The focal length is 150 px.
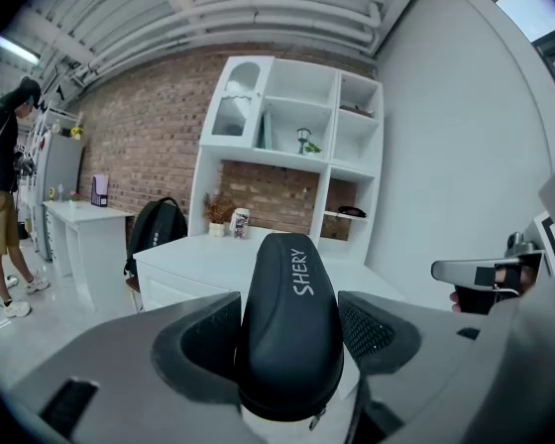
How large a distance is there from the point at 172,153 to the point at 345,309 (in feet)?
4.732

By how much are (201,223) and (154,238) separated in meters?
0.314

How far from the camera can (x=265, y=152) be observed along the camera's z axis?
71.1 cm

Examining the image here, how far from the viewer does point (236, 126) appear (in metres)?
0.693

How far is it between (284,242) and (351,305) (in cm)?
7.1

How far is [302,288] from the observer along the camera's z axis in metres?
0.092

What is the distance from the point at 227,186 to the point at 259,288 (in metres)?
1.041

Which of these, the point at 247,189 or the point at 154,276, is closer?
the point at 154,276

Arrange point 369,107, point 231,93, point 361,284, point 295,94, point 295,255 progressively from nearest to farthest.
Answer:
1. point 295,255
2. point 361,284
3. point 231,93
4. point 369,107
5. point 295,94

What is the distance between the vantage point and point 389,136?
80.8 cm

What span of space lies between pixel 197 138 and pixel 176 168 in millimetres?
292

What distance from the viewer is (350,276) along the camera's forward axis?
574mm

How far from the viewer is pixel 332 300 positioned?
0.303 ft

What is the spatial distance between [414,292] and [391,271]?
0.649 feet

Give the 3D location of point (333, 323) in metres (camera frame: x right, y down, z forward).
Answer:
(0.035, 0.065, 0.081)

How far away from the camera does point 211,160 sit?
0.850 meters

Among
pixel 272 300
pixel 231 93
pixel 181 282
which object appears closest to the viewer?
pixel 272 300

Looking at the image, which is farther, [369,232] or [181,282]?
[369,232]

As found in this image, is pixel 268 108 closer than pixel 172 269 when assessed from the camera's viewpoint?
No

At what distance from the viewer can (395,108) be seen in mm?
716

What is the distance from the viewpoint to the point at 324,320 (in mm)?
80

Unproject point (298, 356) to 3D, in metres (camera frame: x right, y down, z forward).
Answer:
(0.010, 0.071, 0.063)

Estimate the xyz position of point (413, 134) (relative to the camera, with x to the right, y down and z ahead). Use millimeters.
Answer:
(778, -510, 589)
